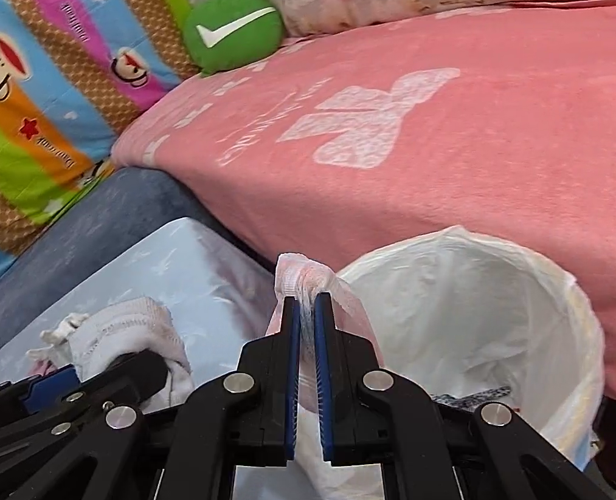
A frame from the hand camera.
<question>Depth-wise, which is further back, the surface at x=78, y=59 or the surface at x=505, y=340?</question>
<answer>surface at x=78, y=59</answer>
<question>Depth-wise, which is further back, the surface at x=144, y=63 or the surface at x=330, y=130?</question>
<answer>surface at x=144, y=63</answer>
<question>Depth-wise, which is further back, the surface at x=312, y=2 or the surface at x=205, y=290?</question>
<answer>surface at x=312, y=2</answer>
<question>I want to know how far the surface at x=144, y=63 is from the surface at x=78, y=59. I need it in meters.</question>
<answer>0.240</answer>
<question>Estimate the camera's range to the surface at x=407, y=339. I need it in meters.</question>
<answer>0.415</answer>
